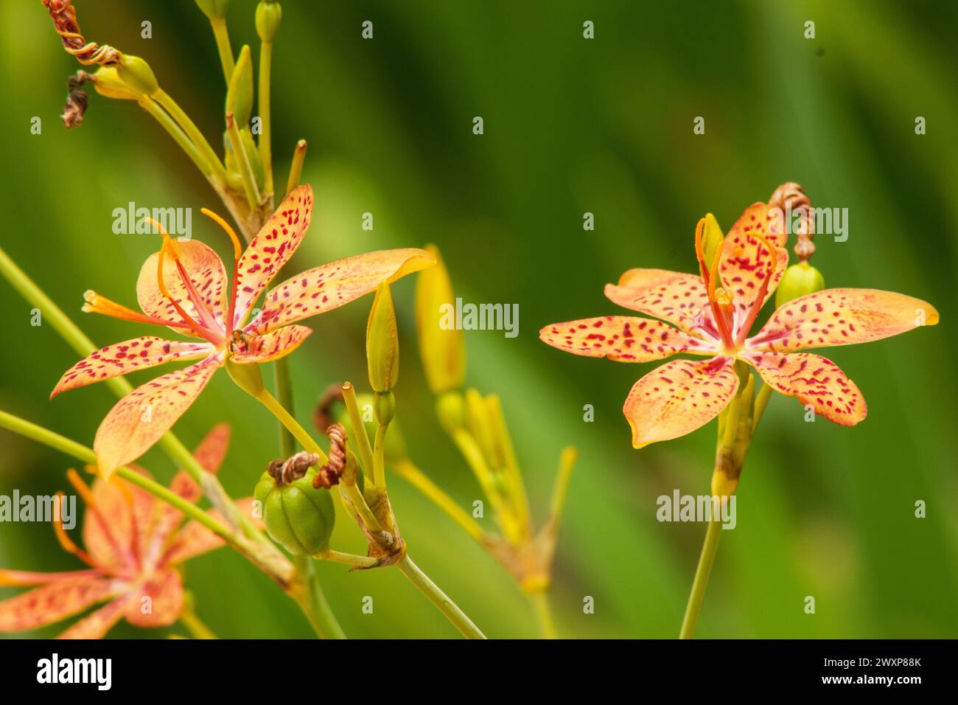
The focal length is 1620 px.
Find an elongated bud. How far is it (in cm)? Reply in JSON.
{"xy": [439, 329], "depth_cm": 25.8}
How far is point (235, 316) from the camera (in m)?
0.215
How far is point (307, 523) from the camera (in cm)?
19.2
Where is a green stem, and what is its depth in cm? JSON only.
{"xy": [264, 114], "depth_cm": 21.1}
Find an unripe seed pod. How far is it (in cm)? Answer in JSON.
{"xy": [296, 512], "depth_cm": 19.1}
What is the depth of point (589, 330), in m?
0.209
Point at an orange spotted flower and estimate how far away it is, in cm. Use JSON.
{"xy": [729, 332], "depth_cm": 21.8}
